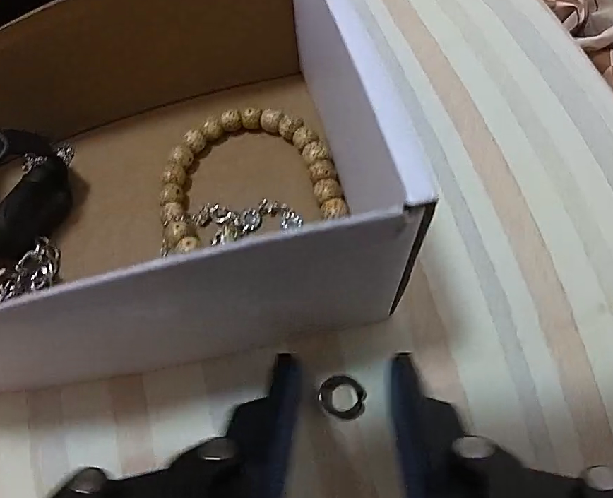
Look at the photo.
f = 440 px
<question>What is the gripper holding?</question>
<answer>Nothing</answer>
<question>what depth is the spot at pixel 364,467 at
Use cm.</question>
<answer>11.8</answer>
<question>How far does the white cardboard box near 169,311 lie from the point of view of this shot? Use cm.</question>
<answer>8.9</answer>
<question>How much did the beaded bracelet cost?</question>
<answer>Can't tell from the photo</answer>
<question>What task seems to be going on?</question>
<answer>Picking up a small ring</answer>
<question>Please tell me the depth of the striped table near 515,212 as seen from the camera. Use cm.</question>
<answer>14.9</answer>
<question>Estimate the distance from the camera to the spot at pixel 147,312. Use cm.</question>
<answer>8.7</answer>
